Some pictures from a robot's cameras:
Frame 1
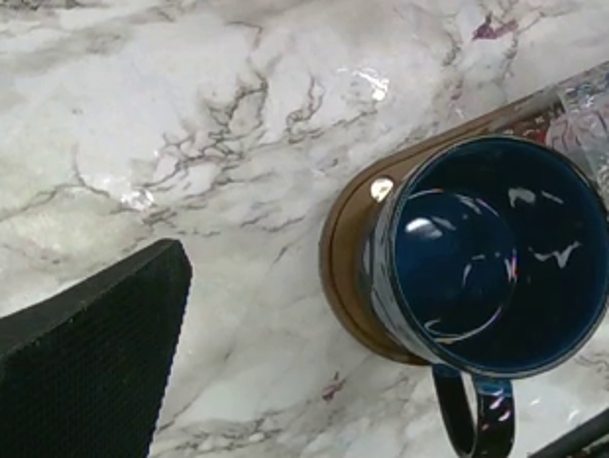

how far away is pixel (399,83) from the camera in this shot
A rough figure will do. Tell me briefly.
Estimated at 390 millimetres.
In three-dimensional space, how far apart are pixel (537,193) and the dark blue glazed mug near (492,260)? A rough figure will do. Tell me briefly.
Just about 55 millimetres.
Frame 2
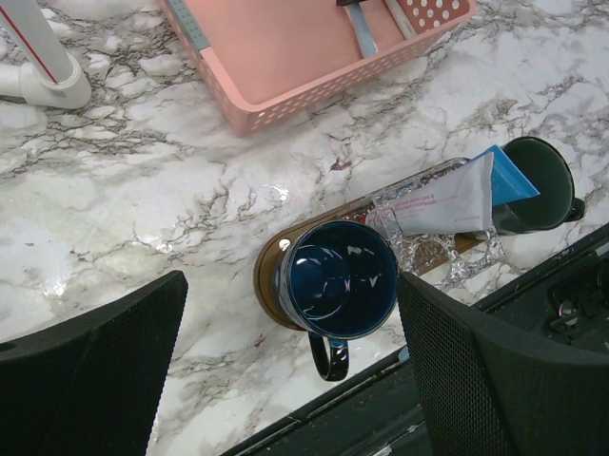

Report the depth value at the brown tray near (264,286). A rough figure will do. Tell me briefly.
Estimated at 340 millimetres.
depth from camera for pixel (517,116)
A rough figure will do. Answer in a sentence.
Its depth is about 501 millimetres.
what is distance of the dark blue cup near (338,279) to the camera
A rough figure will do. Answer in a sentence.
The camera is 349 millimetres from the dark blue cup near (338,279).
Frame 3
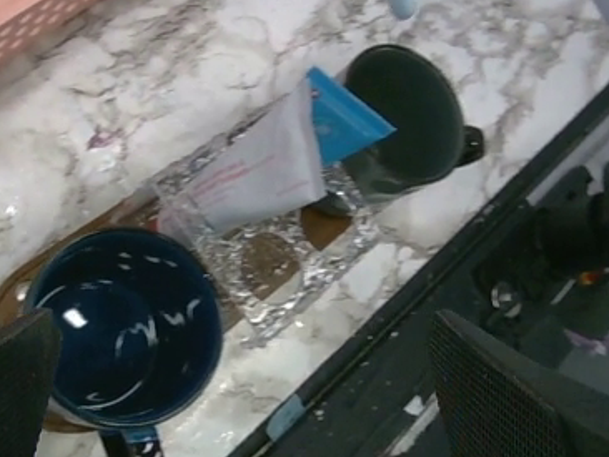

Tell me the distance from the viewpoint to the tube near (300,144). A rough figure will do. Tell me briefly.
Somewhere near 263 millimetres.
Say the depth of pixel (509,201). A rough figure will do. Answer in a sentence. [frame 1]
The depth is 321 millimetres.
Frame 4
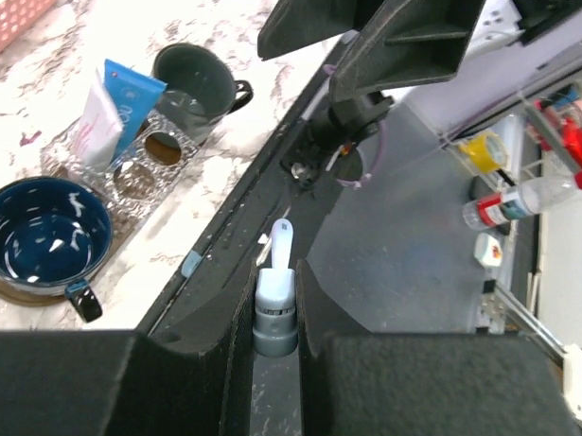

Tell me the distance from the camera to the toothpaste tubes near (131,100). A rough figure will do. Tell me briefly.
Roughly 308 millimetres from the viewpoint.
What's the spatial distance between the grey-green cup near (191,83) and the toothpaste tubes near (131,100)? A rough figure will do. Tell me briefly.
Around 160 millimetres, point to point.
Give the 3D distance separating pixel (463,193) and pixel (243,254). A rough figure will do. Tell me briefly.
Around 565 millimetres, point to point.
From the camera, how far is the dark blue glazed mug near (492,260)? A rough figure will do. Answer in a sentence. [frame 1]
The camera is 348 millimetres from the dark blue glazed mug near (492,260).
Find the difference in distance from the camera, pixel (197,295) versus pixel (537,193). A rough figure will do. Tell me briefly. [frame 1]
68 millimetres, approximately.
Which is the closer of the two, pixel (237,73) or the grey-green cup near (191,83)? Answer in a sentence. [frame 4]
I'd say the grey-green cup near (191,83).
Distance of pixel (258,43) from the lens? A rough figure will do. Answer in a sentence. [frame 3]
It's about 496 millimetres away.
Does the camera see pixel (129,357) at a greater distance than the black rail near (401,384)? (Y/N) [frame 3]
N
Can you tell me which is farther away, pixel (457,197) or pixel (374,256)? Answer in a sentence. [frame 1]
My answer is pixel (457,197).
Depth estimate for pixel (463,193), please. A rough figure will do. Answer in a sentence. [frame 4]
The depth is 821 millimetres.
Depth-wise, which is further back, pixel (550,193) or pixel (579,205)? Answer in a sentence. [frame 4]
I'd go with pixel (579,205).
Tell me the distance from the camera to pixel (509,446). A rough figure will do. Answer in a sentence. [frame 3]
I'd estimate 100 millimetres.
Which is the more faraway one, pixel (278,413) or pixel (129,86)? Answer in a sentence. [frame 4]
That's pixel (278,413).
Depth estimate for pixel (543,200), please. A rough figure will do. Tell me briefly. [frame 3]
Close to 616 millimetres.
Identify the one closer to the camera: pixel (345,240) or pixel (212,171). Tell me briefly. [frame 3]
Should be pixel (212,171).
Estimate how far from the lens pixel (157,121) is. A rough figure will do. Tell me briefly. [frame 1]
373 millimetres from the camera.
